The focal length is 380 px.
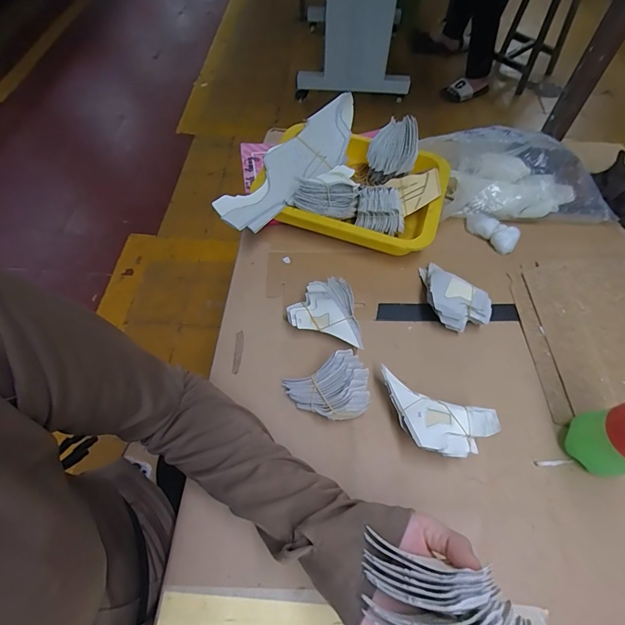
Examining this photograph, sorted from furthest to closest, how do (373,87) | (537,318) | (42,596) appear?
(373,87)
(537,318)
(42,596)

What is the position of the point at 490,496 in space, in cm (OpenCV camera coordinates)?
(17.7, 18.3, 37.9)

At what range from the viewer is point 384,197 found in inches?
19.41

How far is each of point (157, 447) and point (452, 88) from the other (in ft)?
6.550

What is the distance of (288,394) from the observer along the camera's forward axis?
425mm

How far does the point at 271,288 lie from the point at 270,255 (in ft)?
0.184

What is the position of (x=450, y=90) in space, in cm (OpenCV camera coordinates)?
(64.5, -103.5, 177.4)

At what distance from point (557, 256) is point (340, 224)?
0.979ft

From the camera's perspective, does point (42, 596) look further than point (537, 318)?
No

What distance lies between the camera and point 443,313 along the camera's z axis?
0.447 meters

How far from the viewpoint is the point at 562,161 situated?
0.526 m

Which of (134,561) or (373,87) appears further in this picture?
(373,87)

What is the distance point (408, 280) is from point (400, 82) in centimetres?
155.6

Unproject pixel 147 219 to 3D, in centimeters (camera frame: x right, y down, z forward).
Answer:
(-63.3, -35.6, 146.3)

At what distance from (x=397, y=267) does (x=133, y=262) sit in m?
1.134

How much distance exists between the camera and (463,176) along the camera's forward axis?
51.2 centimetres

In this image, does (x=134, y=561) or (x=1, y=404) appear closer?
(x=1, y=404)

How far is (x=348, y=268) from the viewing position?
1.688ft

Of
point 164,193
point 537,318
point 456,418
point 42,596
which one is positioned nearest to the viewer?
point 42,596

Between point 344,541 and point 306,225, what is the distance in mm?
380

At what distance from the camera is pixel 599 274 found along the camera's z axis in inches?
19.72

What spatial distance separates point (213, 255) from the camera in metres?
1.434

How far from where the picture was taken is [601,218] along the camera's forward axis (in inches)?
21.17
